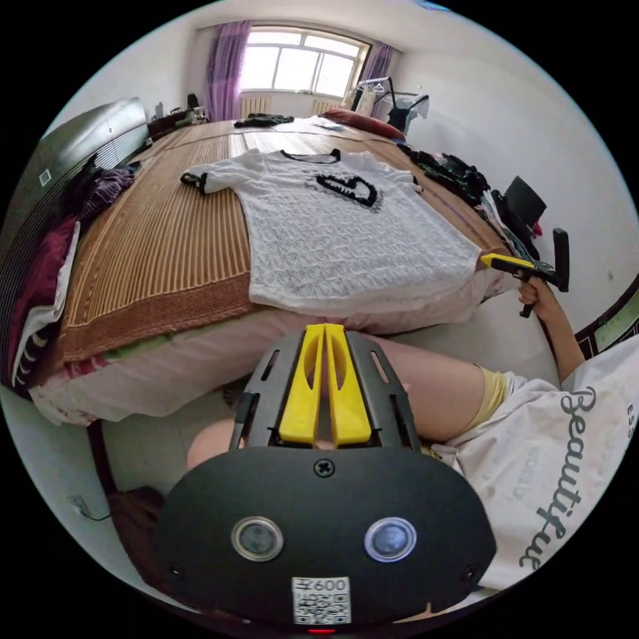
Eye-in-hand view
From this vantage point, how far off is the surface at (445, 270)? about 432 millimeters
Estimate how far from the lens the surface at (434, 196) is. about 698 millimeters
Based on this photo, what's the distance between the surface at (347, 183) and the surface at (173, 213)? about 545 millimeters
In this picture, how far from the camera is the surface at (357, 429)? about 64 millimeters
